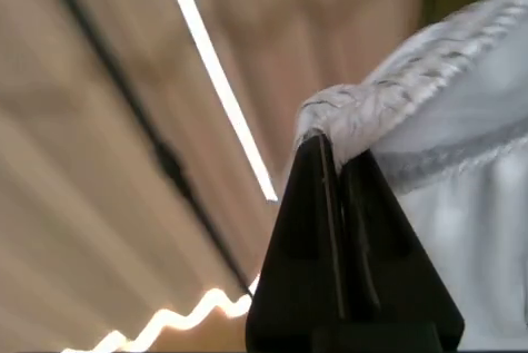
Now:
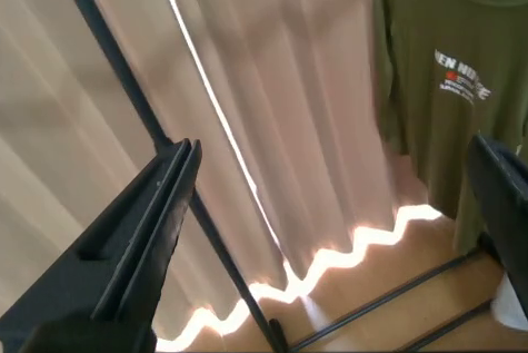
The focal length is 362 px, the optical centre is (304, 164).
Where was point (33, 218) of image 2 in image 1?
[49, 201]
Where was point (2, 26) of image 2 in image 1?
[8, 12]
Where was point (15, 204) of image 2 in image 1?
[30, 187]
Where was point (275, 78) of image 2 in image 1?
[289, 69]
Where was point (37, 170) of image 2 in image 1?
[48, 157]
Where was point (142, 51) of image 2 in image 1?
[151, 39]
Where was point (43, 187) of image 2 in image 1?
[56, 173]
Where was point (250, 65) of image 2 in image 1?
[263, 55]
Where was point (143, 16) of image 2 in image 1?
[150, 2]
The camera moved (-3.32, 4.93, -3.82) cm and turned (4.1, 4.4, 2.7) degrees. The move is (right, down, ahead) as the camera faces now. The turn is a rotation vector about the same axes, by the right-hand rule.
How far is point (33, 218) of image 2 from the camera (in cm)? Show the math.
In image 1: (49, 201)
Lens distortion: small
Without the rotation = (49, 201) rotated by (-4.1, -4.4, -2.7) degrees = (4, 244)
Disparity in x = 4 - 33 = -29 px
Pixels from centre = 4 - 304 = -300 px
Depth = (focal length × move right - pixels from centre × move ahead) / disparity = (362 × (-3.32) - (-300) × (-3.82)) / (-29) = (-1201.84 - 1146) / (-29) = -2347.84 / (-29) = 81.0 cm
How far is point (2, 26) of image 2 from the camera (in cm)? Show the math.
In image 1: (8, 12)
Lens distortion: small
Without the rotation = (8, 12) rotated by (-4.1, -4.4, -2.7) degrees = (-39, 47)
Disparity in x = -39 - 2 = -41 px
Pixels from centre = -39 - 304 = -343 px
Depth = (focal length × move right - pixels from centre × move ahead) / disparity = (362 × (-3.32) - (-343) × (-3.82)) / (-41) = (-1201.84 - 1310.26) / (-41) = -2512.1 / (-41) = 61.3 cm
